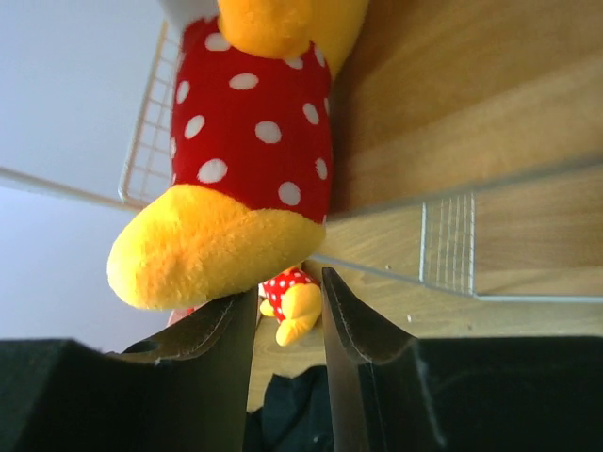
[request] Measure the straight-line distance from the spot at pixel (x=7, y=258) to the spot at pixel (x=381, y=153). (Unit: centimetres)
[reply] about 89.6 cm
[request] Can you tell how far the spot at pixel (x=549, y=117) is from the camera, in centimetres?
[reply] about 8.3 cm
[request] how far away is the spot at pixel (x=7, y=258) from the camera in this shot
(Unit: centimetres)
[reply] about 75.1 cm
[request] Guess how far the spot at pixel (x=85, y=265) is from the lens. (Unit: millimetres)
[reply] about 831 mm
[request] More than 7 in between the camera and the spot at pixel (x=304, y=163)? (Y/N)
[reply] N
